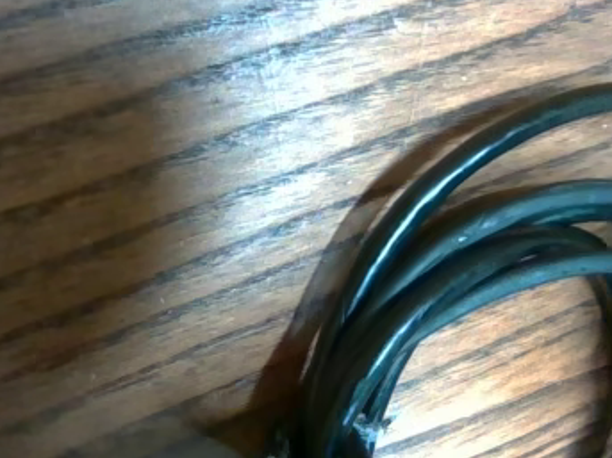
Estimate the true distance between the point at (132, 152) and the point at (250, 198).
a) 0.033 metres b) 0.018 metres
b)
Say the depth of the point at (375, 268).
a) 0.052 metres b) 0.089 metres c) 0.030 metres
b)
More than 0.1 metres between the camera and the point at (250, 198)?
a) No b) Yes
a)
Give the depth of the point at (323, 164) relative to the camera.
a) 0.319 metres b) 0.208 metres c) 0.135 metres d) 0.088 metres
d)
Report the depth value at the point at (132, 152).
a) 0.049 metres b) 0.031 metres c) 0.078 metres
c)
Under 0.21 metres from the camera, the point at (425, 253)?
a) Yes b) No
a)
